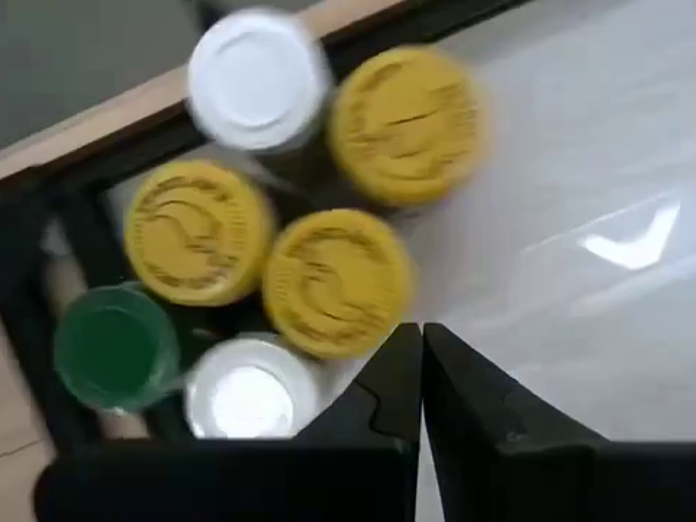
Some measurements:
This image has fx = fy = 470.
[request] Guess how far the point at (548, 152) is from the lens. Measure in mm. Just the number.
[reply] 244
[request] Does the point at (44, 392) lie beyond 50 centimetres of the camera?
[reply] No.
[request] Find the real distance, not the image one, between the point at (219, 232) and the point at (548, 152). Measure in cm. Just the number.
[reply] 18.0
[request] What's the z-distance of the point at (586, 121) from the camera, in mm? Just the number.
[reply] 240
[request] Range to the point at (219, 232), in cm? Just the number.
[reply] 15.4
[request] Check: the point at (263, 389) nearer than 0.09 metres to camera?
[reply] No.
